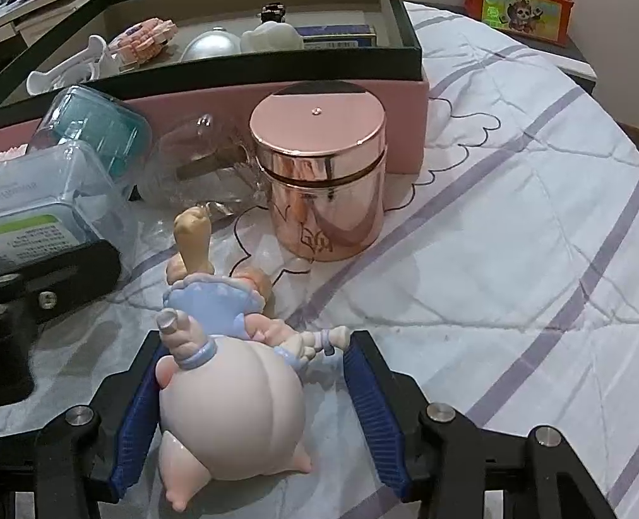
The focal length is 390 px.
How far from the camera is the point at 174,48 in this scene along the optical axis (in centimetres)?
27.0

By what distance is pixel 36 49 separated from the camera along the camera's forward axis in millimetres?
219

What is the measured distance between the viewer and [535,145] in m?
0.172

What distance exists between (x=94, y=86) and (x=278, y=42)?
0.085 m

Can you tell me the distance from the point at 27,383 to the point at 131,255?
92 millimetres

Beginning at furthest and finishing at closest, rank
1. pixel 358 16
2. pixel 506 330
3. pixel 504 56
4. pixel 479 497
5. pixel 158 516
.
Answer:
1. pixel 358 16
2. pixel 504 56
3. pixel 506 330
4. pixel 158 516
5. pixel 479 497

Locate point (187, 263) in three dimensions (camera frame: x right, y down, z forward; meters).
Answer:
(-0.040, 0.002, 0.116)

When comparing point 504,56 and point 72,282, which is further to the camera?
point 504,56

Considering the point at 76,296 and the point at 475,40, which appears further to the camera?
the point at 475,40

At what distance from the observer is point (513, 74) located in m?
0.212

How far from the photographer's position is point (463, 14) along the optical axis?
0.997m

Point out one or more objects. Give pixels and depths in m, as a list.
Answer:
- tin (321,177): 0.115 m
- doll (233,391): 0.082 m

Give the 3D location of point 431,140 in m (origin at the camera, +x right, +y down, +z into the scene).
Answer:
(0.056, -0.057, 0.178)

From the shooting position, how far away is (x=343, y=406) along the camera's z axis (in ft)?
0.368

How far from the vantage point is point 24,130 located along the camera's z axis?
0.154 meters

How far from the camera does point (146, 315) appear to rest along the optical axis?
5.33 inches

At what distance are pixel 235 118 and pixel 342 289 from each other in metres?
0.080

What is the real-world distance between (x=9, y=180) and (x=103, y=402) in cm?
9.0
